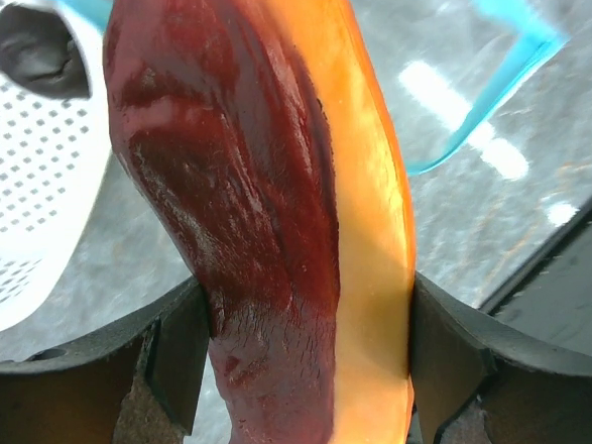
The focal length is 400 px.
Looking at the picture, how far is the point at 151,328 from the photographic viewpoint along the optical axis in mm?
91

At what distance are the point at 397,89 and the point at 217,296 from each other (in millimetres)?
235

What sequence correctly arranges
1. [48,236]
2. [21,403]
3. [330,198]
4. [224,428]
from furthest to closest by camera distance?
[224,428], [48,236], [330,198], [21,403]

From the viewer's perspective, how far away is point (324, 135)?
107mm

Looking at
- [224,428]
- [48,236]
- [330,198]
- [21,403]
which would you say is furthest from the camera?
[224,428]

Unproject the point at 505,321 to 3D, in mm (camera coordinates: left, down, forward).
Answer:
(-201, 95, 367)

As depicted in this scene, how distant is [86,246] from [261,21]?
11.76 inches

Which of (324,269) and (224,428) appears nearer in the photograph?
(324,269)

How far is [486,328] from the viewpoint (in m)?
0.087

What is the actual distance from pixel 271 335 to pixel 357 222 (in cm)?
4.9

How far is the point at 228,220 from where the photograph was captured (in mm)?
119

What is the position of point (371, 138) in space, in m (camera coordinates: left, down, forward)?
(-0.021, -0.023, 0.109)

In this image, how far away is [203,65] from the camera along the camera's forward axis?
108mm

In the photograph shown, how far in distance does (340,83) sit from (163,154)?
0.055m

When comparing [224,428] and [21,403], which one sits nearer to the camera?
[21,403]

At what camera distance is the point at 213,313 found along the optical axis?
0.442 ft

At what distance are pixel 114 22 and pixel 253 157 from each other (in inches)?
2.20

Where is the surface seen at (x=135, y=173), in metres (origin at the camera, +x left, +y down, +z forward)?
(0.049, -0.015, 0.122)

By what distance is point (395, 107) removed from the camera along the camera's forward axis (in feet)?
1.002

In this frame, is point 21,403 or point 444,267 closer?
point 21,403

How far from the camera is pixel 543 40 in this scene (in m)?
0.291

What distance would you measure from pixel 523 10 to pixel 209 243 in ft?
0.987

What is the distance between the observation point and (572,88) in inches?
11.90
